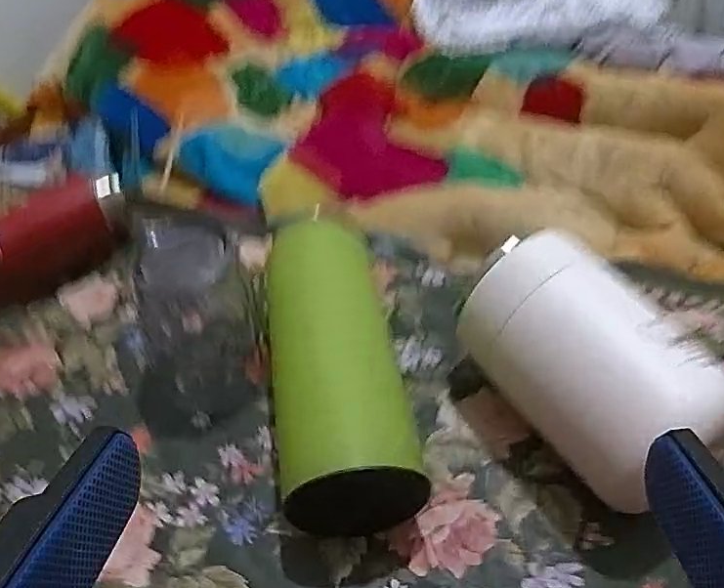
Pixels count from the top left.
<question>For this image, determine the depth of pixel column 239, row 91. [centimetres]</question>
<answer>75.9</answer>
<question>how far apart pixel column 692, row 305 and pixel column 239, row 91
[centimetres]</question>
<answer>60.7</answer>
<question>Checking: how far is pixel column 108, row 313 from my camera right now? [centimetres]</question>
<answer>37.8</answer>
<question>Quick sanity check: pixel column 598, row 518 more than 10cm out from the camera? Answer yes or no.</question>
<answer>Yes.</answer>
